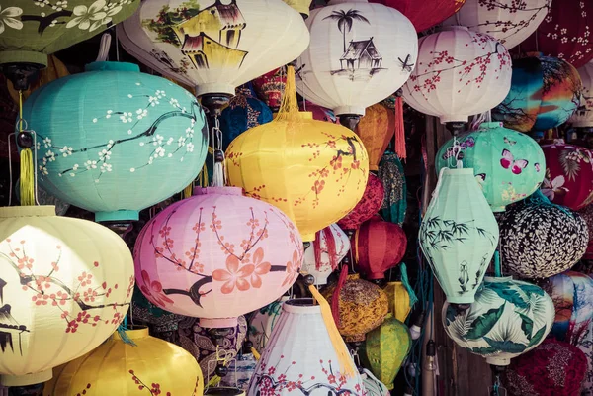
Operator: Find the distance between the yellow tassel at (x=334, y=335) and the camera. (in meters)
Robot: 2.53 meters
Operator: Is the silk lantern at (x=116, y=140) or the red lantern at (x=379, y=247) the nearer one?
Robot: the silk lantern
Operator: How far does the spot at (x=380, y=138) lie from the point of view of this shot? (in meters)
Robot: 3.22 meters
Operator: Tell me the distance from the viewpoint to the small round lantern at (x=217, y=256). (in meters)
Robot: 2.21 meters
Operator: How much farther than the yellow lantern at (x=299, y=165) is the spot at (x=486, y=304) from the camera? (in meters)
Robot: 0.75 meters
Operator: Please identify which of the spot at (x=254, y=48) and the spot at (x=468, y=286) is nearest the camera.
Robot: the spot at (x=254, y=48)
